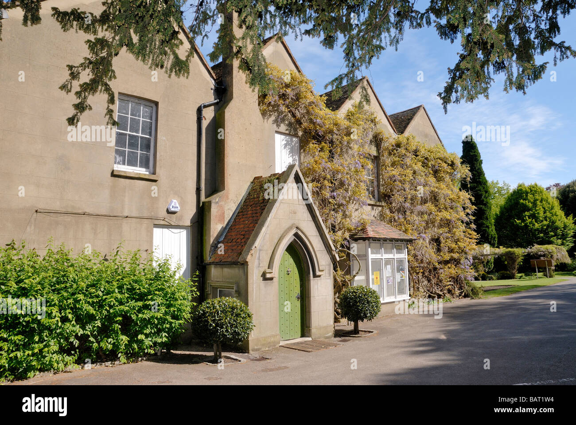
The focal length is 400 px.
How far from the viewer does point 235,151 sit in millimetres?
13062

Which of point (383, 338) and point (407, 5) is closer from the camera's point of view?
point (407, 5)

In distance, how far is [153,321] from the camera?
9.33 m

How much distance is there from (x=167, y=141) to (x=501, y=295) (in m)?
19.3

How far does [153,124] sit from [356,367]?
8.87 metres

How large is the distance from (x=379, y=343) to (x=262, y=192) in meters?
5.68

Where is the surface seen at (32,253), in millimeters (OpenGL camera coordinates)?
(-5584, -904, -8633)

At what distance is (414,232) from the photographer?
63.9 ft

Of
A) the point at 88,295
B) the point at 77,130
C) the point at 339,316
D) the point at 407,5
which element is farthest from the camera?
the point at 339,316

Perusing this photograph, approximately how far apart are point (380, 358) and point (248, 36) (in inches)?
294

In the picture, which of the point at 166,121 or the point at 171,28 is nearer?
the point at 171,28

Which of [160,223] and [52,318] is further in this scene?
[160,223]

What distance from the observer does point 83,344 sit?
8.99 m

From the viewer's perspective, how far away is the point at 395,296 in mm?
17422

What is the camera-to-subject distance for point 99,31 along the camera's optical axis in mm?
11195

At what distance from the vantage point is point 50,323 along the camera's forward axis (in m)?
7.84

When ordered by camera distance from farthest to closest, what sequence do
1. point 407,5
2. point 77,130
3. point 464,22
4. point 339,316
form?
point 339,316 → point 77,130 → point 407,5 → point 464,22

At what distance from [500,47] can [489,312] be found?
12971 millimetres

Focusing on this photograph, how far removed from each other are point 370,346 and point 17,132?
10455 mm

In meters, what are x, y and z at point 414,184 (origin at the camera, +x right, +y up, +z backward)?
(6.41, 1.40, -20.03)

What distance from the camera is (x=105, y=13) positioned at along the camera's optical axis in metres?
6.30

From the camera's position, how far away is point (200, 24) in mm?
6383

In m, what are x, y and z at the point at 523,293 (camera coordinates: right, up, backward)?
(12.84, -4.43, -21.56)
